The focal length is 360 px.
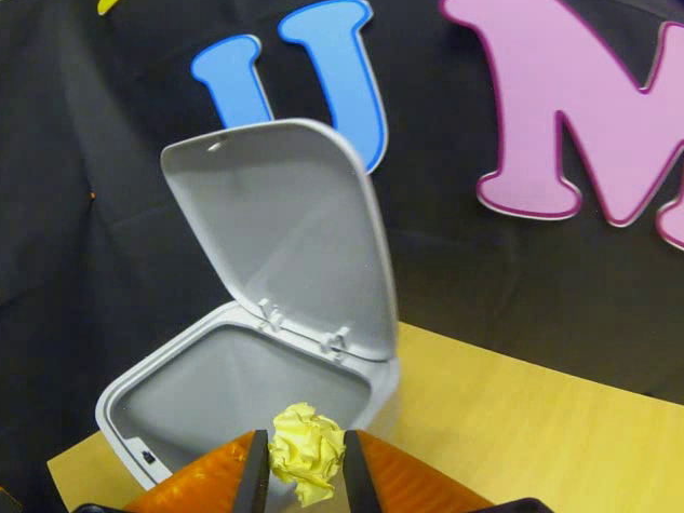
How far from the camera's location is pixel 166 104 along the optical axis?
0.451m

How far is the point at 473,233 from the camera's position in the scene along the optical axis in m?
0.403

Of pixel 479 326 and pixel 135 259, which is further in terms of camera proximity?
pixel 135 259

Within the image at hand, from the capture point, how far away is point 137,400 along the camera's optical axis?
0.233 m

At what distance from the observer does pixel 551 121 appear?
0.861 ft

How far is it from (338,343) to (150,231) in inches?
20.44

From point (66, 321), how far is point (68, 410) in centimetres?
44.4

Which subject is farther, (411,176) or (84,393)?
(84,393)

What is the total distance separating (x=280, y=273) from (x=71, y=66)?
59.5 cm

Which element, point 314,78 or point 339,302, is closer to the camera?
point 339,302

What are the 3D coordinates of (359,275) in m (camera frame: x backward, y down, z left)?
(-0.196, 0.012, -0.010)

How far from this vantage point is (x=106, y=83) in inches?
16.03

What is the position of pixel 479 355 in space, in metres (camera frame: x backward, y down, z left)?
(-0.534, 0.184, -0.241)

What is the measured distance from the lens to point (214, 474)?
3.45 inches

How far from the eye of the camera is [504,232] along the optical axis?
37.6 cm

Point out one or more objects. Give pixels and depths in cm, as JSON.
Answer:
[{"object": "yellow crumpled paper", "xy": [305, 450], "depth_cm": 11.7}, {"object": "open lid", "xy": [287, 226], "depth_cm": 20.6}]

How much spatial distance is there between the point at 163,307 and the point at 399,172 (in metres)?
0.618

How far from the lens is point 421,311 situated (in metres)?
0.561
